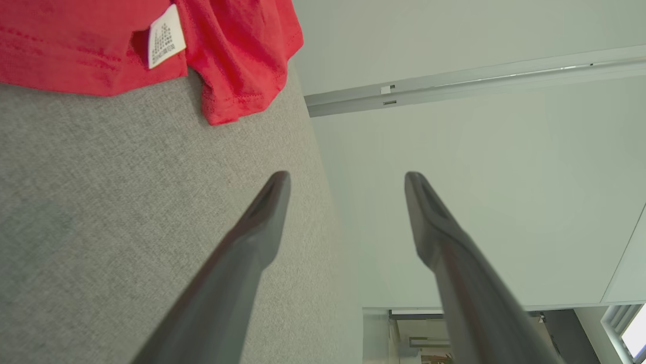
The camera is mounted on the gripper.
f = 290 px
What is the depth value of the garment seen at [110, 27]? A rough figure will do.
5 inches

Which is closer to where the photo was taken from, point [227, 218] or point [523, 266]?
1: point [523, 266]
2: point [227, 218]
2

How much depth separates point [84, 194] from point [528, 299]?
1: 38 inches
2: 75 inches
1

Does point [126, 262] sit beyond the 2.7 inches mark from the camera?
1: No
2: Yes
2

